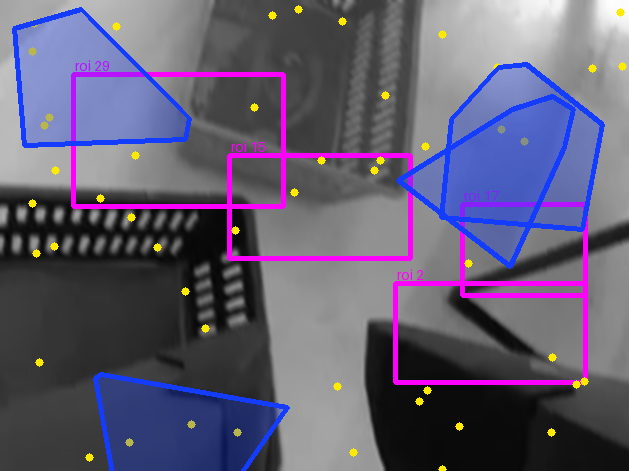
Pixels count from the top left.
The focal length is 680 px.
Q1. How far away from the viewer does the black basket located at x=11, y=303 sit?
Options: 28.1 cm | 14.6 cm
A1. 28.1 cm

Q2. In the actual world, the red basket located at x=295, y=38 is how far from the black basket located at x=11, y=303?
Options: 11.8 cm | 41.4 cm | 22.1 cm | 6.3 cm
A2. 22.1 cm

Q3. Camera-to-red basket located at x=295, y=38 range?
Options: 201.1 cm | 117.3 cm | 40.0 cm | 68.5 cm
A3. 40.0 cm

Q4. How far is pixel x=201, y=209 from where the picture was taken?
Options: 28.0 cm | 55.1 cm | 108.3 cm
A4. 28.0 cm

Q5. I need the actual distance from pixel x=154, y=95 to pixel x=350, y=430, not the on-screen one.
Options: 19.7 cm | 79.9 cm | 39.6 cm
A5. 19.7 cm

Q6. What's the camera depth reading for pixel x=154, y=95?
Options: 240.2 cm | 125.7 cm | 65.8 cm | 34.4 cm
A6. 34.4 cm

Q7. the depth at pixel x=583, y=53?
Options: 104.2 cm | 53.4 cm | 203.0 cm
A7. 53.4 cm

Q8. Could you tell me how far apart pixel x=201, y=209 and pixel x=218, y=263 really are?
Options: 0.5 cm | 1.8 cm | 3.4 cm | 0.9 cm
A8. 3.4 cm

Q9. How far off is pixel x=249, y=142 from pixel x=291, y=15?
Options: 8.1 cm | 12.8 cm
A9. 12.8 cm

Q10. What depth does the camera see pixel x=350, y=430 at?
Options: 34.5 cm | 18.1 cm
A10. 34.5 cm

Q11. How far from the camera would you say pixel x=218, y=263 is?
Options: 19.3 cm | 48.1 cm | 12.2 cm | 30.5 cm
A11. 30.5 cm

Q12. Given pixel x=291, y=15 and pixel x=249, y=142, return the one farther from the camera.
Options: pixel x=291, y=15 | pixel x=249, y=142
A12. pixel x=291, y=15

